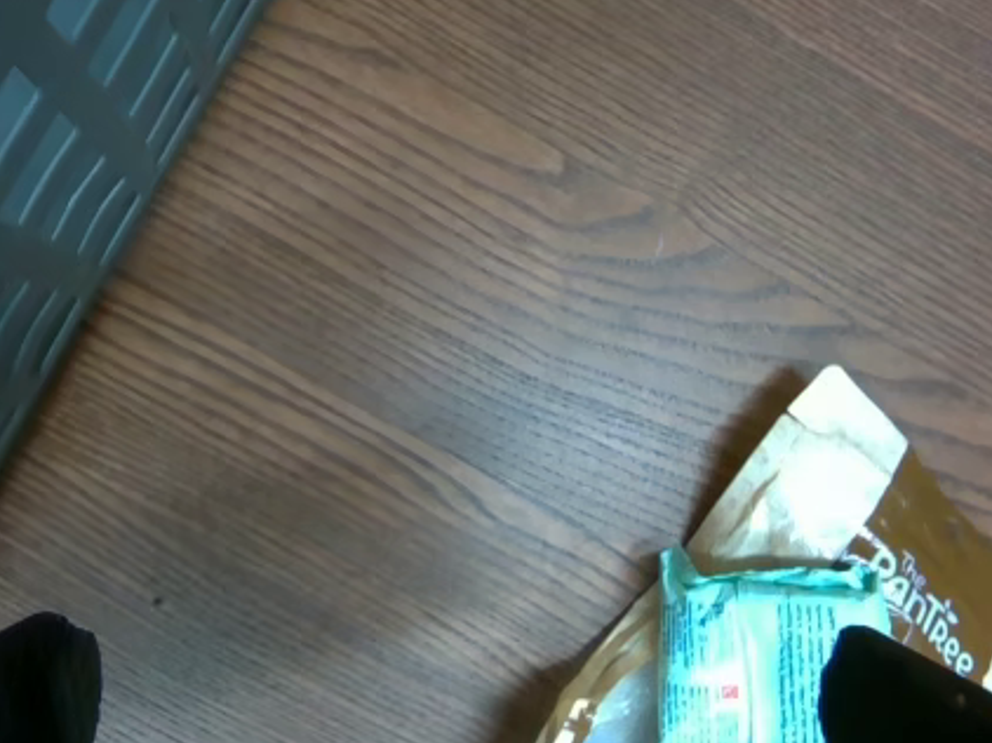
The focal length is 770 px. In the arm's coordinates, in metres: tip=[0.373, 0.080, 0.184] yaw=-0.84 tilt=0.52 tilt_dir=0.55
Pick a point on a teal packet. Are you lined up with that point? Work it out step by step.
Teal packet: pixel (751, 624)
Where the gripper would land: (400, 506)
Gap right in the image: about 0.114 m
Gap up in the image: about -0.034 m
Image right, in the arm's axes = (cos(yaw), sin(yaw)) = (cos(-0.84), sin(-0.84)) = (0.667, -0.745)
Image up, in the arm's axes = (-sin(yaw), cos(yaw)) = (0.745, 0.667)
Move = gap right * image right + gap up * image up = 0.114 * (0.667, -0.745) + (-0.034) * (0.745, 0.667) = (0.051, -0.108) m
Target = tip + move = (0.373, 0.080) + (0.051, -0.108) = (0.424, -0.028) m
Length of the move = sqrt(0.051^2 + (-0.108)^2) = 0.119 m
Lined up (within 0.02 m)? 0.119 >= 0.02, so no
